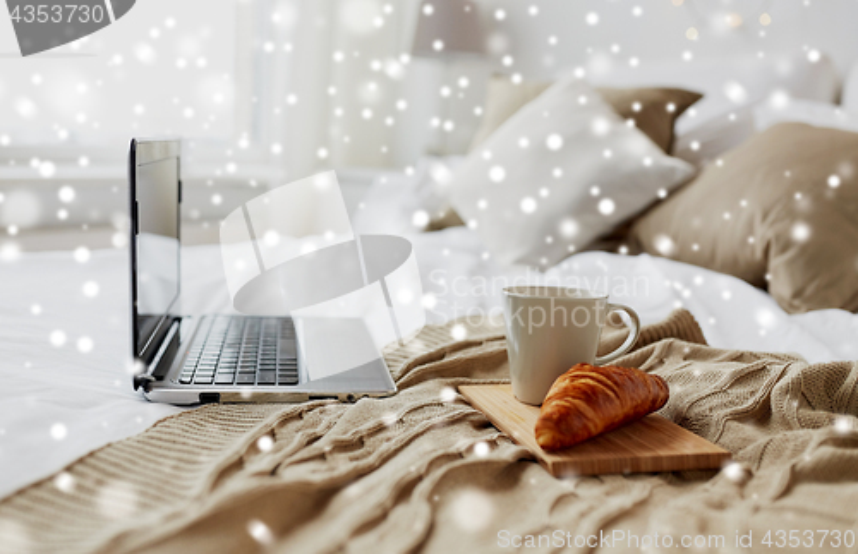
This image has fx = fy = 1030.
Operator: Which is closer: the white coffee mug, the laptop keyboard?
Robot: the white coffee mug
